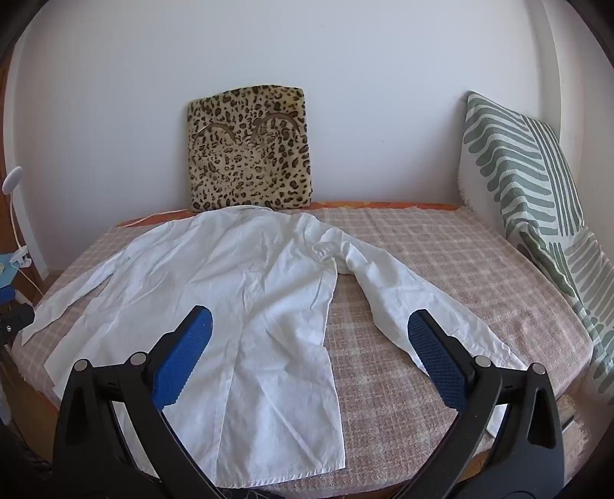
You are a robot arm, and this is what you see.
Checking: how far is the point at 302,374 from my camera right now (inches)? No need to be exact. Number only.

9

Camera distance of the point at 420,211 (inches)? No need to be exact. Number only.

24

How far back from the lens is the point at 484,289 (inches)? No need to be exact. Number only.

13

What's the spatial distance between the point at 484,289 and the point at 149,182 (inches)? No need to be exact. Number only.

38

